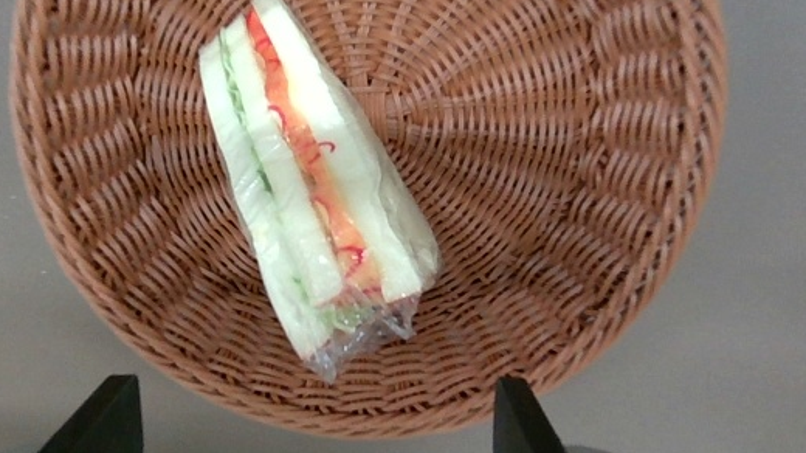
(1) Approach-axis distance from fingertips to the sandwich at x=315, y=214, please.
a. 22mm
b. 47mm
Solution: b
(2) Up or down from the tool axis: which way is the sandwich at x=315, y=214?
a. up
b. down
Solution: a
